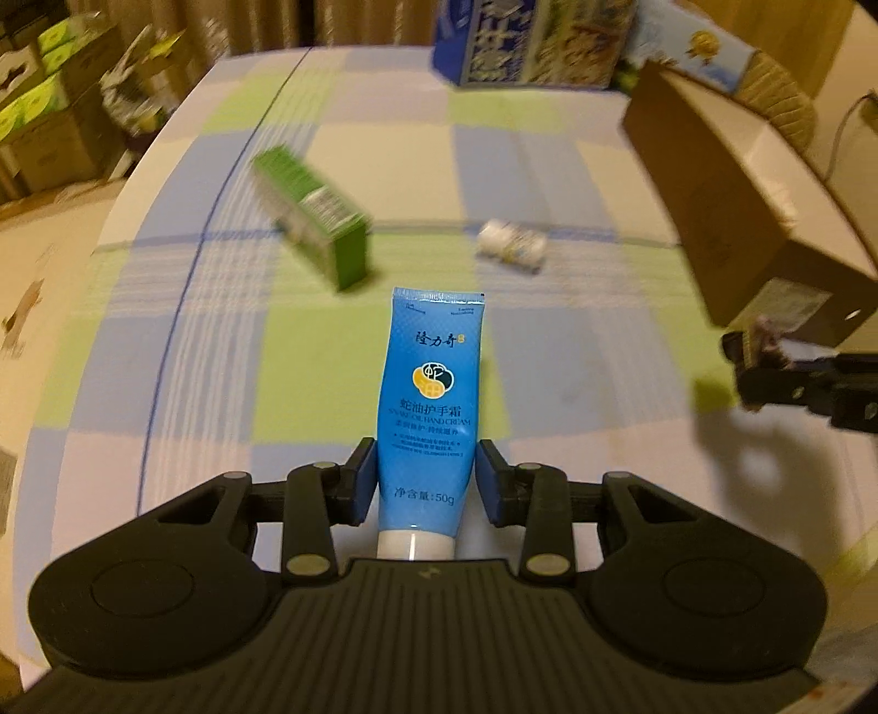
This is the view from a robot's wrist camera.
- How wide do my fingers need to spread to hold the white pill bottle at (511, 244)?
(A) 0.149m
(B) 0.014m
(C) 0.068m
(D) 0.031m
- (D) 0.031m
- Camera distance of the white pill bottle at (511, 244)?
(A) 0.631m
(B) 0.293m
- (B) 0.293m
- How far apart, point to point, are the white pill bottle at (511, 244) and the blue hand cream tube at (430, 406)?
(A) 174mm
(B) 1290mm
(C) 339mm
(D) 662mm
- (A) 174mm
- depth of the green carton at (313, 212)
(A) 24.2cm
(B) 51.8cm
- (A) 24.2cm
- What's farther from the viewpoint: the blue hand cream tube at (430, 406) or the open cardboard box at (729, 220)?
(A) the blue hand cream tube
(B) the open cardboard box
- (B) the open cardboard box
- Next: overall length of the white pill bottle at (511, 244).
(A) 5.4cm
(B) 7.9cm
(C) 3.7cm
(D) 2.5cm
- (A) 5.4cm
